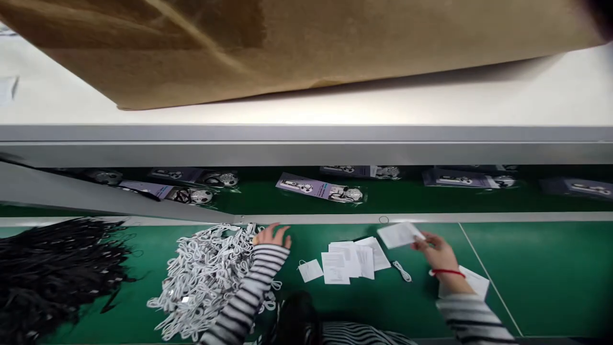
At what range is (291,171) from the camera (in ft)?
1.95

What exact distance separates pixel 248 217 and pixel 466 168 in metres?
0.89

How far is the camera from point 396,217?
543mm

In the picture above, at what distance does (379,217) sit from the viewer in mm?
542

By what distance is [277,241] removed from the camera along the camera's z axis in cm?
38.6

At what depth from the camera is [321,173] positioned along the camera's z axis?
58.2 centimetres

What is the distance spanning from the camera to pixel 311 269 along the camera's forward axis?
0.46 metres

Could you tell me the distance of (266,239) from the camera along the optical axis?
15.48 inches

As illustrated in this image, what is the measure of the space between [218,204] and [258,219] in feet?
0.81

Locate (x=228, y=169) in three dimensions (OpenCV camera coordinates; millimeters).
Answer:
(-323, -16, 626)

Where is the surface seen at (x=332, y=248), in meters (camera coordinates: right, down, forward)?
(0.084, 0.321, 0.483)

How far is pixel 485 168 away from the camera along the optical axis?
60.4 centimetres

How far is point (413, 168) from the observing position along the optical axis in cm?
59.3

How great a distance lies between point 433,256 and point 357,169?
1.219ft

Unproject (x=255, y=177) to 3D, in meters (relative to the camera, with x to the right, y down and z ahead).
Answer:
(-0.208, 0.025, 0.623)
